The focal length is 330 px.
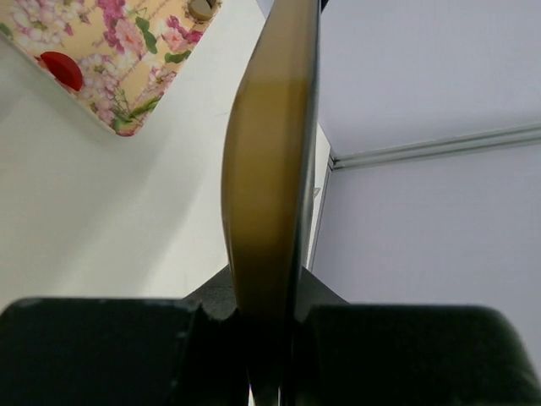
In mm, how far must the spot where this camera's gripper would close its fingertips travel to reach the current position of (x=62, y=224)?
199

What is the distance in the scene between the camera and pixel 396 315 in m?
0.033

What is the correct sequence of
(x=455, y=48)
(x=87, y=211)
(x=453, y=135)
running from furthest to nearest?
(x=453, y=135) > (x=455, y=48) > (x=87, y=211)

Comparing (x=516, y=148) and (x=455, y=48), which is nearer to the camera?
(x=455, y=48)

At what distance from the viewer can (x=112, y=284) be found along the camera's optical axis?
0.959 feet

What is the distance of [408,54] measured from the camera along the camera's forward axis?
0.613 m

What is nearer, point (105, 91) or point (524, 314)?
point (105, 91)

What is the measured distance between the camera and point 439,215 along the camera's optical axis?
683 mm

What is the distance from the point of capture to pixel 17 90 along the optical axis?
0.243 m

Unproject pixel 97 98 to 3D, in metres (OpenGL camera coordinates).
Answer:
(-0.156, 0.093, -0.294)

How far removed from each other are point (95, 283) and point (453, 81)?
689 mm

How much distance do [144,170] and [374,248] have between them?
531 mm

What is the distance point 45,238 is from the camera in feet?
0.819

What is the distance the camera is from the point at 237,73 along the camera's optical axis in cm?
49.4

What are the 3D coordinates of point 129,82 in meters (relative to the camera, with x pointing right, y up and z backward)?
(-0.140, 0.119, -0.324)

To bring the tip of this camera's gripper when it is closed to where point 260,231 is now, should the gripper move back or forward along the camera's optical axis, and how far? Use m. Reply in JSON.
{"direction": "back", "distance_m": 0.090}

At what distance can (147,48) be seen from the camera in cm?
34.7

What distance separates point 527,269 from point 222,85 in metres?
0.578

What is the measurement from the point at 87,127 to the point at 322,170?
0.554 meters

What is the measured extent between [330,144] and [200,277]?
573 mm

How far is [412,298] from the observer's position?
2.029 ft

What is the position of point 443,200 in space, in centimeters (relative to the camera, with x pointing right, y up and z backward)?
(36.2, 0.4, -69.4)

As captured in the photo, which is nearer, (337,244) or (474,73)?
(474,73)

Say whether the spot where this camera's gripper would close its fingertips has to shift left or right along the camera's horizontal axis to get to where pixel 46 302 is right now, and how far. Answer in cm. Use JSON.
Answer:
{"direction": "left", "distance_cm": 2.1}

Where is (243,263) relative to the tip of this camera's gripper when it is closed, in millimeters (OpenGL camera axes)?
(-3, 7, 87)

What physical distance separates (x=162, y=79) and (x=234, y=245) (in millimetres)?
342

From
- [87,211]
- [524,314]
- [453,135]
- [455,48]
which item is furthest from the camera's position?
[453,135]
